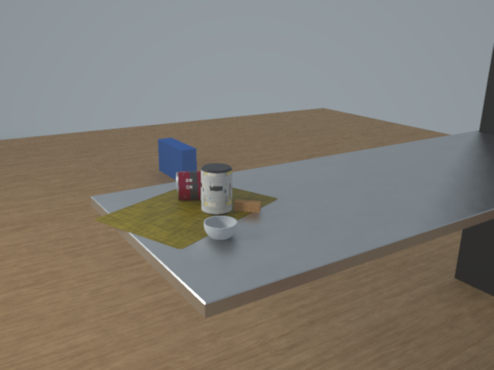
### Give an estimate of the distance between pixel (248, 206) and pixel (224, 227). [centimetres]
12.6 cm.

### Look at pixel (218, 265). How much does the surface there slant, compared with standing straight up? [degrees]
90°.

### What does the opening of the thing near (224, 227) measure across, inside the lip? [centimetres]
6.6 cm.

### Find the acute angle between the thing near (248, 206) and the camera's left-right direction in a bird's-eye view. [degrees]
11°.

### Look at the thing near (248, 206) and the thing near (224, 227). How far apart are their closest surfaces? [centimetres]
11.3 cm.

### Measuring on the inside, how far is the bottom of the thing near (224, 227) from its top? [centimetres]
2.5 cm.

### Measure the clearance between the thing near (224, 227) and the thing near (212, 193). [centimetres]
7.5 cm.

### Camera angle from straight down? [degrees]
72°.

